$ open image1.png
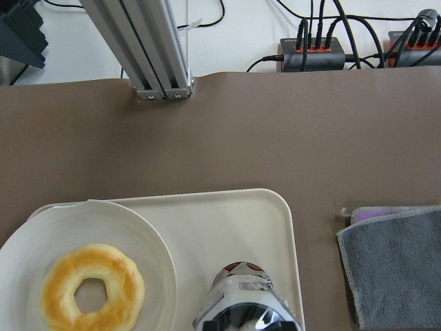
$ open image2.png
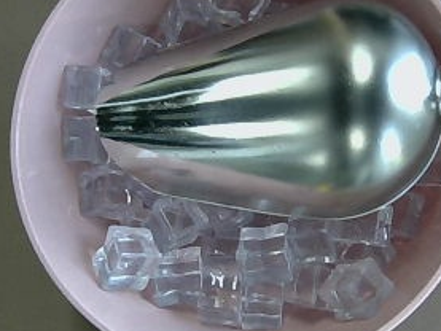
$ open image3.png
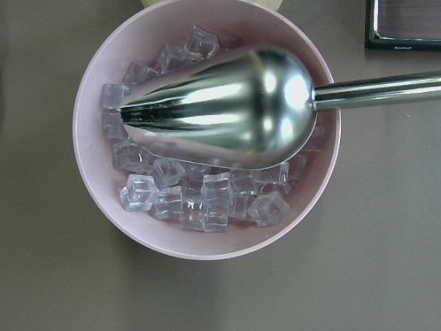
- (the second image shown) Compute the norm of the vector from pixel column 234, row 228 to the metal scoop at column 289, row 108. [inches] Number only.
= 2.9
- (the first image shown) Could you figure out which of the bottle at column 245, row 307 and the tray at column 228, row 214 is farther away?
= tray
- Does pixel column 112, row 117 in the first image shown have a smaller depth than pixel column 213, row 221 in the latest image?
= nope
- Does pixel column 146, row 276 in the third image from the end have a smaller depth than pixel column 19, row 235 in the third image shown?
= yep
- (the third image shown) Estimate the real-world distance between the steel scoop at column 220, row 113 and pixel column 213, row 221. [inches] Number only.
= 3.9
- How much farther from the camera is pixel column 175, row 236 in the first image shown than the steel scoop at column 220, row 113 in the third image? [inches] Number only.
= 2.6
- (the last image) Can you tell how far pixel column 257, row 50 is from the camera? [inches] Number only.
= 11.7
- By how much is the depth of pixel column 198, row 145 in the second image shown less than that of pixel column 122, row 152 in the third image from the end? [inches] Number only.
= 3.0
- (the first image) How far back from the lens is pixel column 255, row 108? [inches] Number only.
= 15.7
